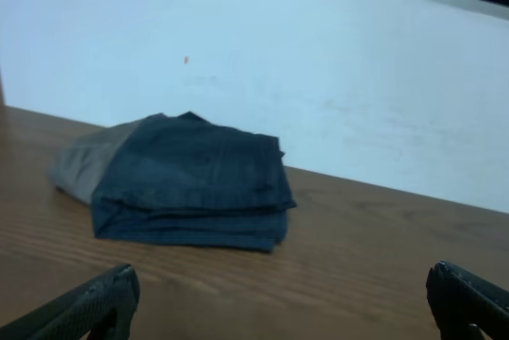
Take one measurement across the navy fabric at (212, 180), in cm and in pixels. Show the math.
Physical size ≈ 24.5 cm
Edge pixels: (104, 173), (289, 186)
Size in the image = sqrt((289 - 104)^2 + (186 - 173)^2) = 185 px
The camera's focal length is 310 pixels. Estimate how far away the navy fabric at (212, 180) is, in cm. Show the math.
Depth = focal length * physical size / size in the image = 310 * 24.5 / 185 = 41.1 cm
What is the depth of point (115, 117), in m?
0.60
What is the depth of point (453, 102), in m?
0.56
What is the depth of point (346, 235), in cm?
46.9
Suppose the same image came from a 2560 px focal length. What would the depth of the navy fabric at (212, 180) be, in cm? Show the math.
Depth = focal length * physical size / size in the image = 2560 * 24.5 / 185 = 339.0 cm
